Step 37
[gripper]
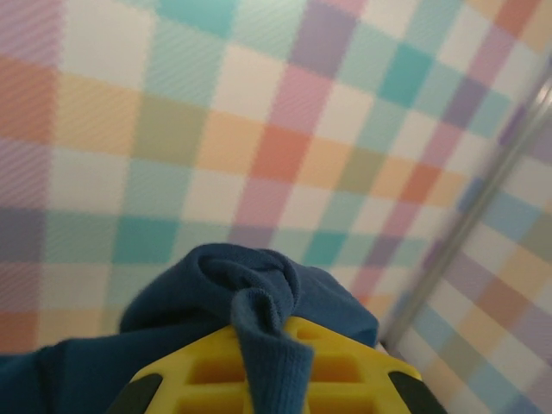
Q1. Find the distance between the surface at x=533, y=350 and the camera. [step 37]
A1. Roughly 70.3 centimetres.

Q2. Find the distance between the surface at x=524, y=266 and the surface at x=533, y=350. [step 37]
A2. Just about 17.5 centimetres.

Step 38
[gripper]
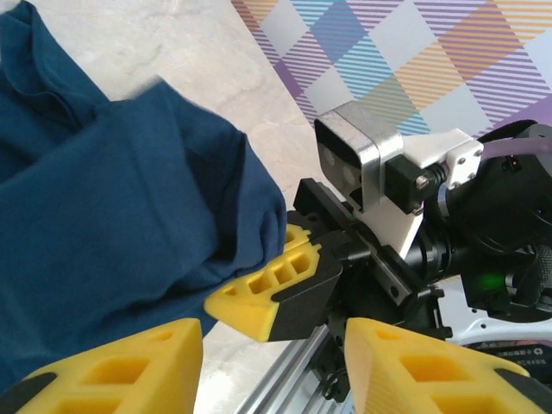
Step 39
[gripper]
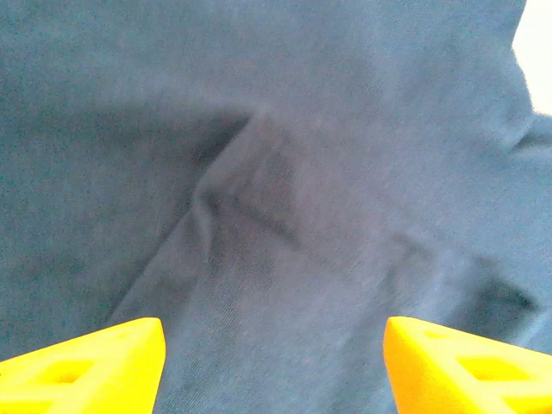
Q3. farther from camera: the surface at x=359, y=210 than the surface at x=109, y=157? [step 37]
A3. Yes

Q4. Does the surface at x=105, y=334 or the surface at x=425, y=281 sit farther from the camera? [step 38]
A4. The surface at x=425, y=281 sits farther back.

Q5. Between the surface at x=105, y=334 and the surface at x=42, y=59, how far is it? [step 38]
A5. It's about 34.0 centimetres.

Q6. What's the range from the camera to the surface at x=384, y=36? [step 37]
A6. The depth is 50.3 centimetres.

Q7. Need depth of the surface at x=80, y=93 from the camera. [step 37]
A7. The camera is 38.3 centimetres from the surface at x=80, y=93.

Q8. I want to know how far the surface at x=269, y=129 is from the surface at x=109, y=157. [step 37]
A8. About 22.3 centimetres apart.

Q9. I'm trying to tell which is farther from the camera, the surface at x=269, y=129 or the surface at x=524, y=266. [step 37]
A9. I think the surface at x=524, y=266.

